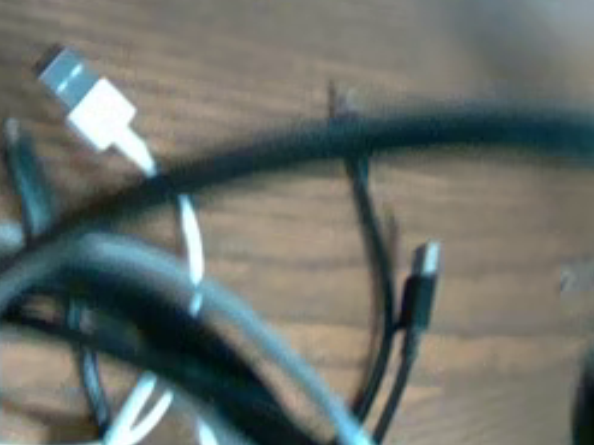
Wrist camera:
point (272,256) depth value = 26 centimeters.
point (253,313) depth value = 24 centimeters.
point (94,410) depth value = 21 centimeters.
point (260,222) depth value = 26 centimeters.
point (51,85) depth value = 21 centimeters.
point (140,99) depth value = 23 centimeters.
